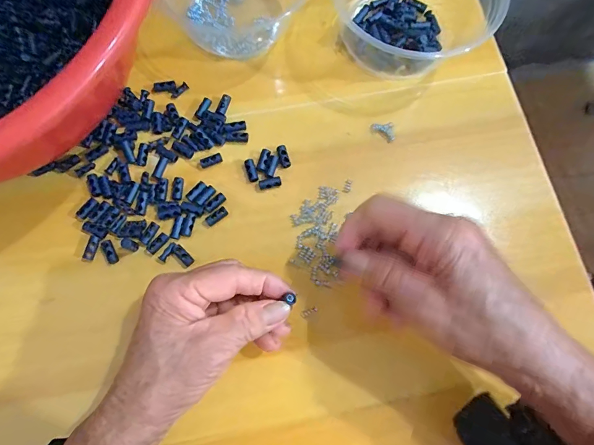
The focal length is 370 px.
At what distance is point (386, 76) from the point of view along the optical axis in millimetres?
334

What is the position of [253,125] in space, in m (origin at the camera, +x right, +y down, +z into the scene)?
(-0.037, -0.083, 0.310)

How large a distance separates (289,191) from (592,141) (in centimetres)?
104.4

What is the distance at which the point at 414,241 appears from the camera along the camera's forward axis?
20.5cm

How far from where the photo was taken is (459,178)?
317 mm

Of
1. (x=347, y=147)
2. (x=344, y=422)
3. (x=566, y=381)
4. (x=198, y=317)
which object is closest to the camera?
(x=566, y=381)

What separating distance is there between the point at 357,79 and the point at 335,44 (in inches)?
1.65

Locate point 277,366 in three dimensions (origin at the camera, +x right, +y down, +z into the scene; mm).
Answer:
(-15, 106, 270)

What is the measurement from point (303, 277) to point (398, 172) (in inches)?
4.67

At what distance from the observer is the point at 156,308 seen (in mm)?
211

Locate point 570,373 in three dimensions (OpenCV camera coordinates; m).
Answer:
(0.126, 0.070, 0.181)

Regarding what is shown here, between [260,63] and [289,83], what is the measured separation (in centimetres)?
3.2

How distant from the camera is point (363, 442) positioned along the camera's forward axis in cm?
26.3

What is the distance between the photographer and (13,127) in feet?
0.59

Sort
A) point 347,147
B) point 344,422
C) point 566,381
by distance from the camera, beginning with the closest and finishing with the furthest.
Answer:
point 566,381
point 344,422
point 347,147

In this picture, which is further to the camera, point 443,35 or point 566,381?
point 443,35

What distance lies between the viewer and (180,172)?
0.965 feet

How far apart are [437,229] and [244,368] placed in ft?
0.55

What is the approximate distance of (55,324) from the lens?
0.897 ft

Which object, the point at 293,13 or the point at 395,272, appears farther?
the point at 293,13

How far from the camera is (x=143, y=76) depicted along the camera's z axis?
313mm

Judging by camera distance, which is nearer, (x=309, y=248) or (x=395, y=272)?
(x=395, y=272)

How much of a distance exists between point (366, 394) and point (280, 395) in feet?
0.20
